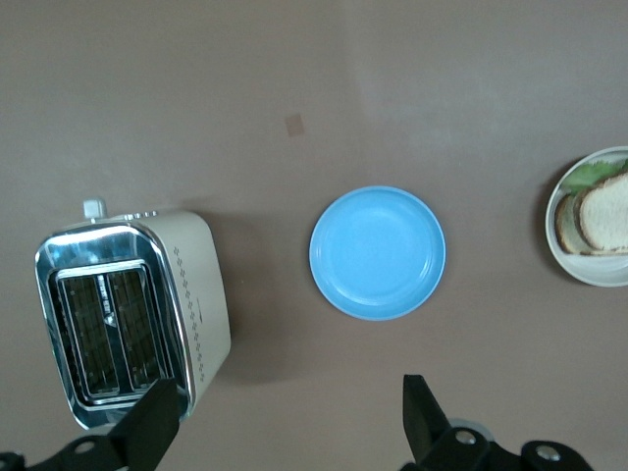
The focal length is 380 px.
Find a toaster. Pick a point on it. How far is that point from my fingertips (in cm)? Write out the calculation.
Where the fingertips would meet: at (293, 383), depth ≈ 16.4 cm
Toaster: at (131, 293), depth ≈ 43.4 cm
Ahead = object depth - fingertip depth = 43.4 - 16.4 = 27.0 cm
Right of the fingertips ≈ -20.2 cm
Down from the fingertips ≈ 0.0 cm
Total distance = sqrt(ahead^2 + right^2 + down^2) = sqrt(27.0^2 + (-20.2)^2 + 0.0^2) = 33.7 cm
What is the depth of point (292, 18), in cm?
54.2
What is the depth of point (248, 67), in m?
0.554
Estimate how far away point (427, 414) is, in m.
0.118
